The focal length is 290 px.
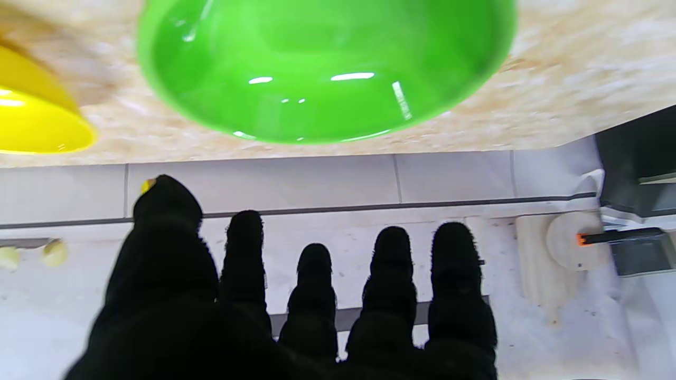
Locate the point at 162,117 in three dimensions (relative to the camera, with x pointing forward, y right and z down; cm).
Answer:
(30.4, -16.8, -8.3)

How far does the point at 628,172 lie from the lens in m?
1.08

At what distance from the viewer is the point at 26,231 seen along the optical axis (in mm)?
447

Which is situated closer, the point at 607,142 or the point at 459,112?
the point at 459,112

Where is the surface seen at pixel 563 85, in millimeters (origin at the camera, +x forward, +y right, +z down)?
(273, 232, -107)

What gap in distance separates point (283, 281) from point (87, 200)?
1.127 feet

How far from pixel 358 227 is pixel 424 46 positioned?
0.37 meters

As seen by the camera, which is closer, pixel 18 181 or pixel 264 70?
pixel 264 70

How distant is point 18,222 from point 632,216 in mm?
1782

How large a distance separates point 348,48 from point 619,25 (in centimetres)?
18.9

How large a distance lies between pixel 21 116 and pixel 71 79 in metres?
0.05

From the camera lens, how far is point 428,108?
0.20 meters

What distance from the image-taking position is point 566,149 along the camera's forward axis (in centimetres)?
53.0

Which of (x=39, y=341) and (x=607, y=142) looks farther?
(x=607, y=142)

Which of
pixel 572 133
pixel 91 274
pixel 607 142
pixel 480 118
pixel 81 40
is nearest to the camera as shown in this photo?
pixel 81 40

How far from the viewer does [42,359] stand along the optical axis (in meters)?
0.43

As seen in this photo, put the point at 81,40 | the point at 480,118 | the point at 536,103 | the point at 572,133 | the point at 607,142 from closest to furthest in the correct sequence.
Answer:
1. the point at 81,40
2. the point at 536,103
3. the point at 480,118
4. the point at 572,133
5. the point at 607,142

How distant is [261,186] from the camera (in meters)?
0.50

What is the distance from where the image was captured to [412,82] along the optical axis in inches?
7.63

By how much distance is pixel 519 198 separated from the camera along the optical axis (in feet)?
1.80

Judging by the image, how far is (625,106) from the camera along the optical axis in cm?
32.6

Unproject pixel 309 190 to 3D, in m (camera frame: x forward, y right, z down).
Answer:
(0.512, -0.022, -0.011)
